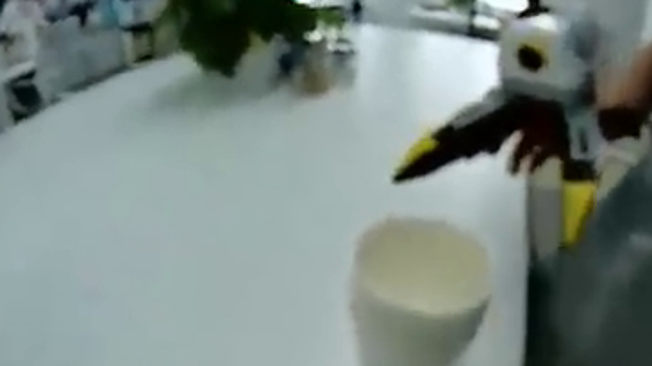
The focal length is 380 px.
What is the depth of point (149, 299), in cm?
29.7
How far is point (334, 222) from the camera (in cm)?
39.7
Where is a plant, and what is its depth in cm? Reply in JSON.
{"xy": [225, 9], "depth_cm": 57.0}
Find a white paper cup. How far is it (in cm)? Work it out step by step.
Position in the image: (420, 282)
Edge pixels: (352, 310), (484, 310)
Size in the image = 484 − 352 = 132 px
Physical size ≈ 6.4 cm
Distance from the camera = focal length × physical size / size in the image = 380 × 6.4 / 132 = 18.4 cm
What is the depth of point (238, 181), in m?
0.462
